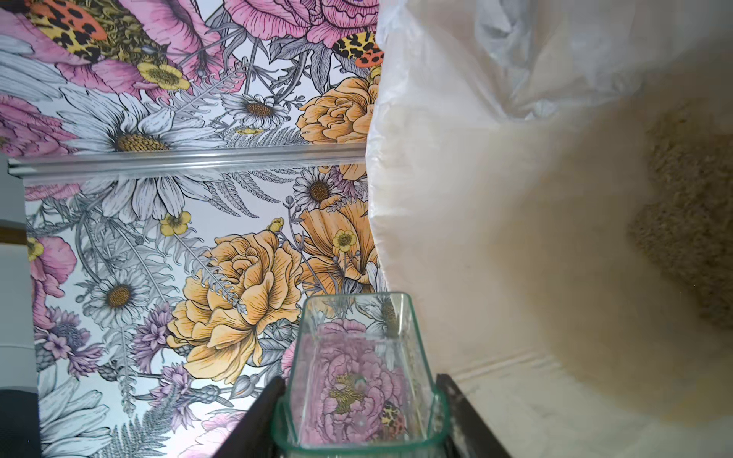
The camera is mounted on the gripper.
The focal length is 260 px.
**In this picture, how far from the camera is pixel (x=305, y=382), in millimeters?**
99 millimeters

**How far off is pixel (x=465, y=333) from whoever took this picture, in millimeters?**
201 millimeters

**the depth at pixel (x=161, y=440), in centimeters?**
57.1 centimeters

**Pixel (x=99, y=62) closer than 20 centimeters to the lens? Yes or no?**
No

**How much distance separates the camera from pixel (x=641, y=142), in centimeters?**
21.2 centimeters

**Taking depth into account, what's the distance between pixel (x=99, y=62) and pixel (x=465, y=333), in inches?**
22.1 inches

